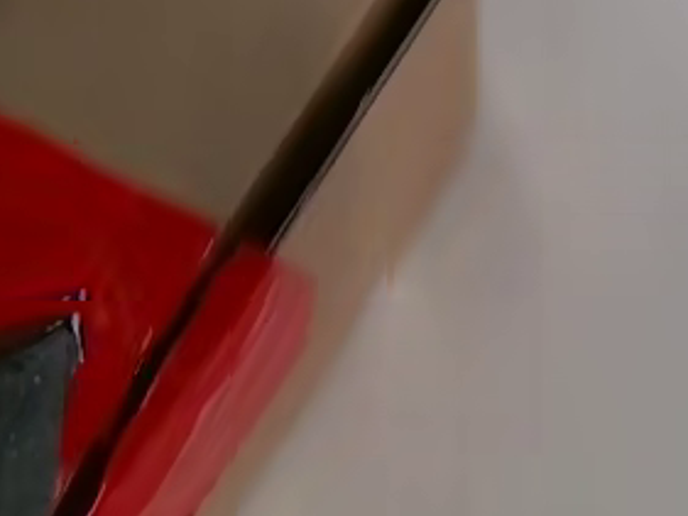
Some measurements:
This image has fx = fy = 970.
* **the point at [172, 223] depth from viewpoint:** 12.1cm
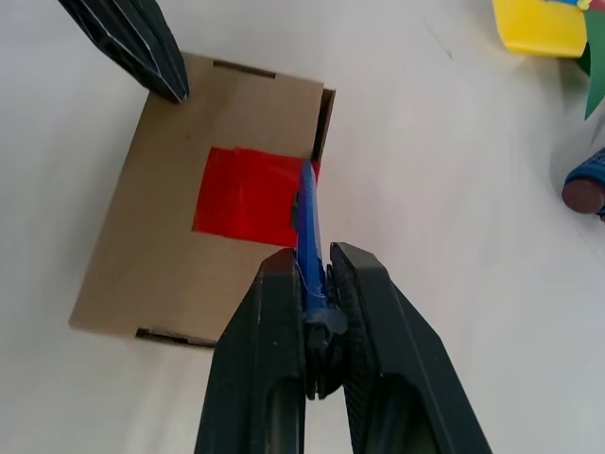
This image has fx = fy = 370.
* **the point at [142, 57] depth from viewpoint:** 16.5cm
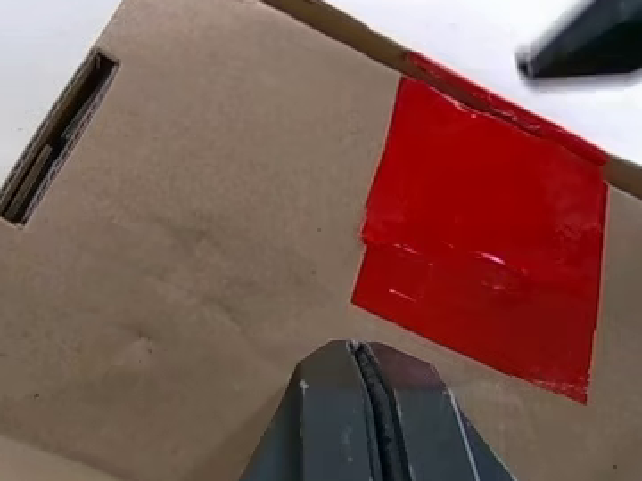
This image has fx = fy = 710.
* **the point at [543, 70] depth from viewpoint:** 12.0cm
